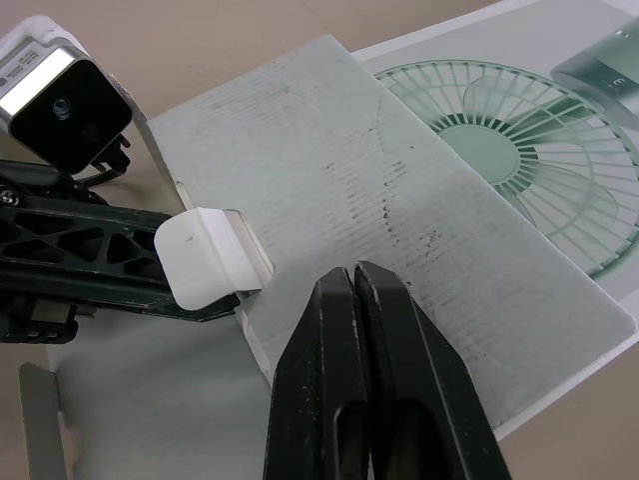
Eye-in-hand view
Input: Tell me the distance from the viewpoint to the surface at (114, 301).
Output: approximately 116mm
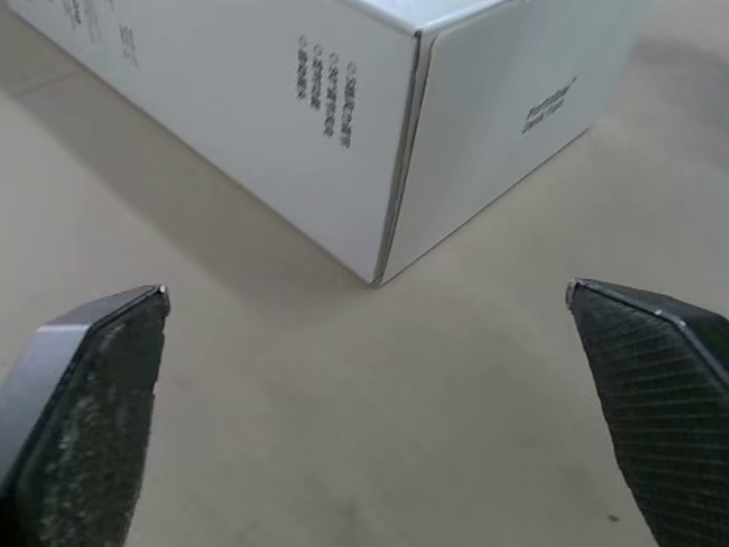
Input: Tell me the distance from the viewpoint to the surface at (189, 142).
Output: approximately 238mm
